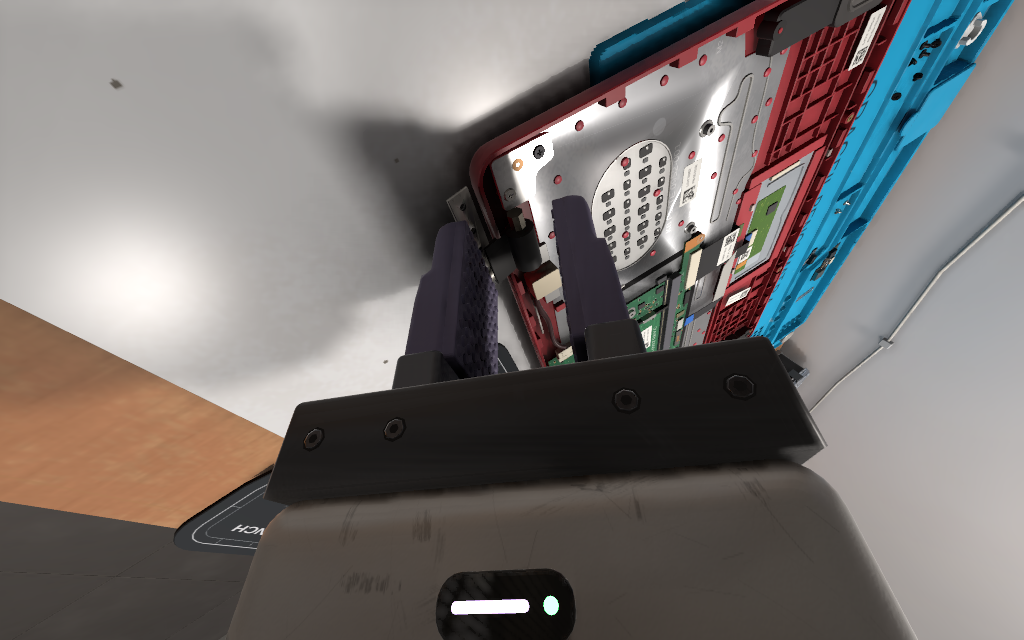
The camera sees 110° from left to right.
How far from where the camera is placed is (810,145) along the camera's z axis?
0.198 meters

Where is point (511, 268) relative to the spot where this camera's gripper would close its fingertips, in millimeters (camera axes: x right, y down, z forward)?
(-3, 3, 18)

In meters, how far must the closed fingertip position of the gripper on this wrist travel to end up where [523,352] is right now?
0.094

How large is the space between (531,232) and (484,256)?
19 mm

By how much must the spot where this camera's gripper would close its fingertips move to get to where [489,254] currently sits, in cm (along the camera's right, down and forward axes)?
(-1.2, 0.0, 0.5)

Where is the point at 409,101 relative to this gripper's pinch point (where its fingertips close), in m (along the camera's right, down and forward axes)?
(-0.033, -0.038, -0.026)

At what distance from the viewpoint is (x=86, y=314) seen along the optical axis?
0.323ft

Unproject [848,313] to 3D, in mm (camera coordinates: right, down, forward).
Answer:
(406, -8, 436)

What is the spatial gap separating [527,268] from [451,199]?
44 millimetres

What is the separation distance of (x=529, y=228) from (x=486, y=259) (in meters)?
0.020

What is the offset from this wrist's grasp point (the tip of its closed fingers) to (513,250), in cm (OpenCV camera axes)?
(-0.3, -0.3, 0.9)

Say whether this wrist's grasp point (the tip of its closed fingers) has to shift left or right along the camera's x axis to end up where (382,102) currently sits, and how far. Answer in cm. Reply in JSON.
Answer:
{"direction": "left", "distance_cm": 3.9}

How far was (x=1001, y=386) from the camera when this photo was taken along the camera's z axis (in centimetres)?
34.3

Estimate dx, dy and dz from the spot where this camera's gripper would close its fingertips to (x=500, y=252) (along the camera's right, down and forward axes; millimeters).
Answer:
(-8, -2, 9)

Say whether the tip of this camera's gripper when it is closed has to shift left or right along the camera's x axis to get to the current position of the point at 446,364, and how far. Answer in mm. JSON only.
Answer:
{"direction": "left", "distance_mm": 19}

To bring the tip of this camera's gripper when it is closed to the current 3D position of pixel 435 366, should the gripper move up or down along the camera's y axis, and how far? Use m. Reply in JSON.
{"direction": "down", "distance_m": 0.035}

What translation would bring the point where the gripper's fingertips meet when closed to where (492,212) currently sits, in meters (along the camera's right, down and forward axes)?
(-0.010, -0.016, 0.005)

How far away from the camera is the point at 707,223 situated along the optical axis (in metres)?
0.204

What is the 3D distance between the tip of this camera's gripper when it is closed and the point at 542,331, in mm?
73

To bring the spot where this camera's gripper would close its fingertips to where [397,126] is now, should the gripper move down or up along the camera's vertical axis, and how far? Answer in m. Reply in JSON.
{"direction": "up", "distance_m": 0.033}
